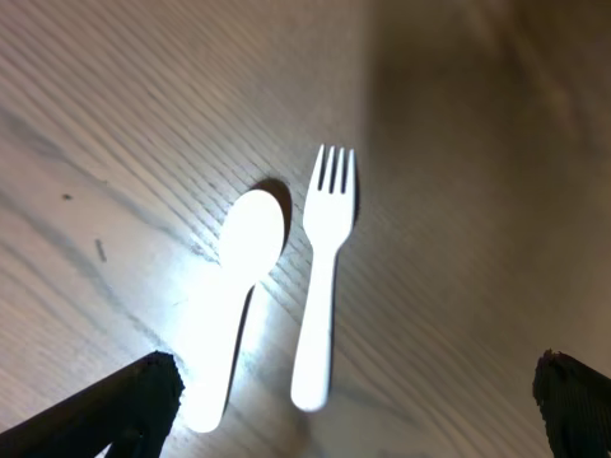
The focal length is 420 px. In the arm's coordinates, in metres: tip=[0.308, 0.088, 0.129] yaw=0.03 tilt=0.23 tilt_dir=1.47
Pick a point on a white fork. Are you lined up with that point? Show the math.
White fork: pixel (330, 196)
Going straight down, the gripper lands at: (346, 236)
Error right in the picture ≈ -0.008 m
Error up in the picture ≈ 0.022 m
Picture right, in the arm's axes = (cos(yaw), sin(yaw)) = (cos(0.03), sin(0.03)) = (1.000, 0.030)
Picture up, in the arm's axes = (-sin(yaw), cos(yaw)) = (-0.030, 1.000)
Move = error right * picture right + error up * picture up = -0.008 * (1.000, 0.030) + 0.022 * (-0.030, 1.000) = (-0.009, 0.022) m
New position = tip + move = (0.308, 0.088) + (-0.009, 0.022) = (0.299, 0.110) m
Distance to move = sqrt((-0.009)^2 + 0.022^2) = 0.024 m
Lined up (within 0.02 m)? 0.024 >= 0.02, so no
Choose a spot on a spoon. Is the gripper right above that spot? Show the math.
Spoon: pixel (251, 241)
Going straight down, the gripper lands at: (346, 236)
Error right in the picture ≈ -0.051 m
Error up in the picture ≈ -0.003 m
Picture right, in the arm's axes = (cos(yaw), sin(yaw)) = (cos(0.03), sin(0.03)) = (1.000, 0.030)
Picture up, in the arm's axes = (-sin(yaw), cos(yaw)) = (-0.030, 1.000)
Move = error right * picture right + error up * picture up = -0.051 * (1.000, 0.030) + (-0.003) * (-0.030, 1.000) = (-0.051, -0.005) m
New position = tip + move = (0.308, 0.088) + (-0.051, -0.005) = (0.257, 0.083) m
Distance to move = sqrt((-0.051)^2 + (-0.005)^2) = 0.051 m
Lined up (within 0.02 m)? 0.051 >= 0.02, so no
